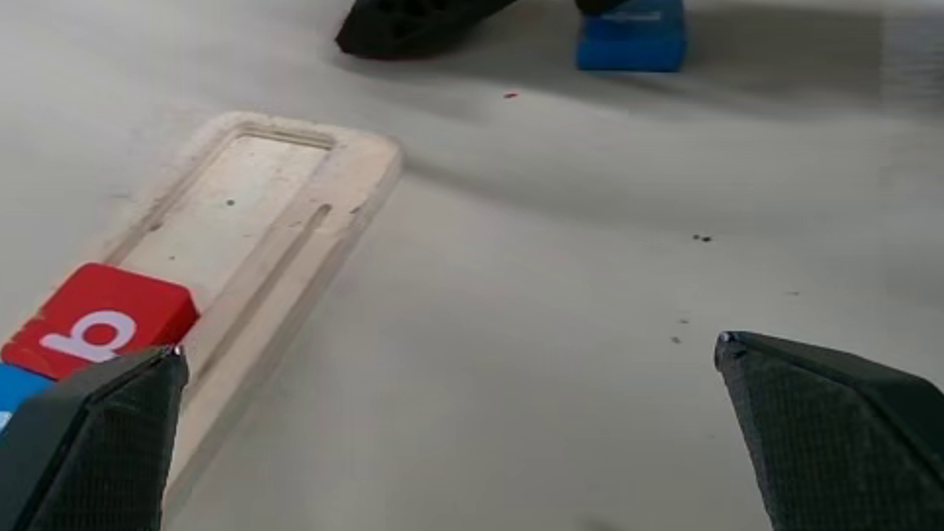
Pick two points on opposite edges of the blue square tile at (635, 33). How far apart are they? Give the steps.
Real size ~ 2.9 cm
Opposite edges: (580, 33), (686, 33)
Size in the image = 686 - 580 = 106 px
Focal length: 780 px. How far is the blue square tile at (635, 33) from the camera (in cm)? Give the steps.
Distance from the camera = focal length * real size / size in the image = 780 * 2.9 / 106 = 21.3 cm
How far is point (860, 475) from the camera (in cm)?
7.2
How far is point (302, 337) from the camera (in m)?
0.165
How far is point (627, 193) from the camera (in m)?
0.186
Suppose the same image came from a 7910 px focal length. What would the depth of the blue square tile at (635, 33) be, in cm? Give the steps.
Distance from the camera = focal length * real size / size in the image = 7910 * 2.9 / 106 = 216.4 cm
